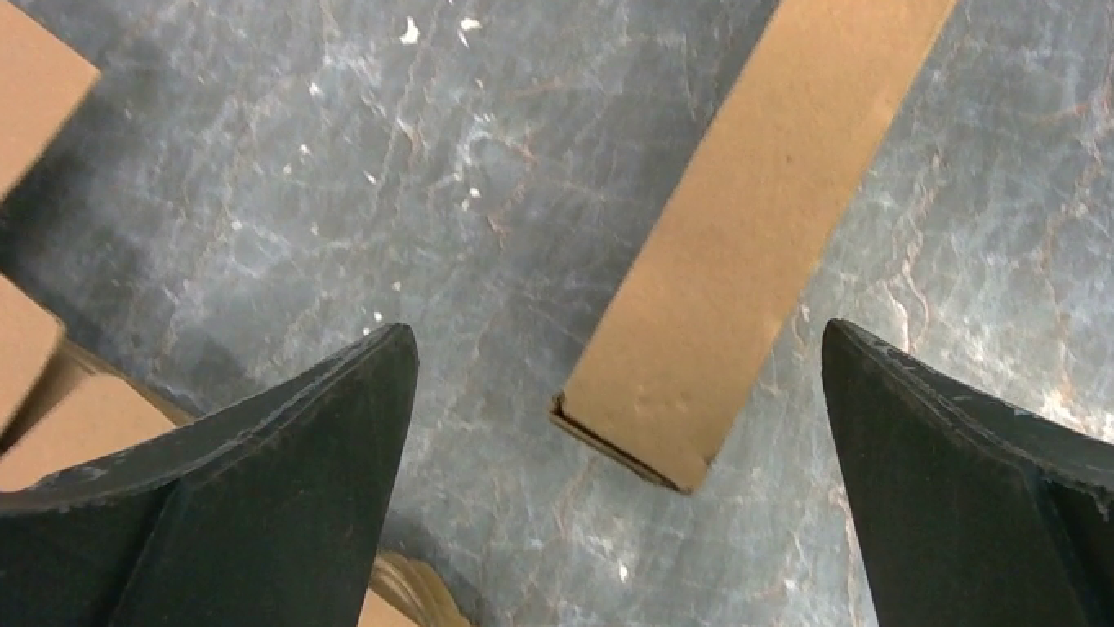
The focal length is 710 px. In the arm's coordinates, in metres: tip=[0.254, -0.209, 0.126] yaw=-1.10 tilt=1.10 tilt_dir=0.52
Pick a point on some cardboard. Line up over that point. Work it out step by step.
Cardboard: at (655, 395)
Spot straight below the gripper: (616, 339)
Gap right in the image ≈ 0.009 m
Gap up in the image ≈ -0.013 m
Image right, in the arm's axes = (cos(yaw), sin(yaw)) = (cos(-1.10), sin(-1.10)) = (0.454, -0.891)
Image up, in the arm's axes = (-sin(yaw), cos(yaw)) = (0.891, 0.454)
Move = gap right × image right + gap up × image up = 0.009 × (0.454, -0.891) + (-0.013) × (0.891, 0.454) = (-0.007, -0.014) m
New position = tip + move = (0.254, -0.209) + (-0.007, -0.014) = (0.247, -0.223) m
Distance to move = √((-0.007)² + (-0.014)²) = 0.016 m
Lined up already (within 0.02 m)? 0.016 < 0.02, so yes
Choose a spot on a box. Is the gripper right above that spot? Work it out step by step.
Box: at (30, 409)
Spot straight below the gripper: (616, 339)
Gap right in the image ≈ -0.207 m
Gap up in the image ≈ -0.014 m
Image right, in the arm's axes = (cos(yaw), sin(yaw)) = (cos(-1.10), sin(-1.10)) = (0.454, -0.891)
Image up, in the arm's axes = (-sin(yaw), cos(yaw)) = (0.891, 0.454)
Move = gap right × image right + gap up × image up = -0.207 × (0.454, -0.891) + (-0.014) × (0.891, 0.454) = (-0.106, 0.178) m
New position = tip + move = (0.254, -0.209) + (-0.106, 0.178) = (0.148, -0.031) m
Distance to move = √((-0.106)² + 0.178²) = 0.207 m
Lined up (within 0.02 m)? 0.207 ≥ 0.02, so no
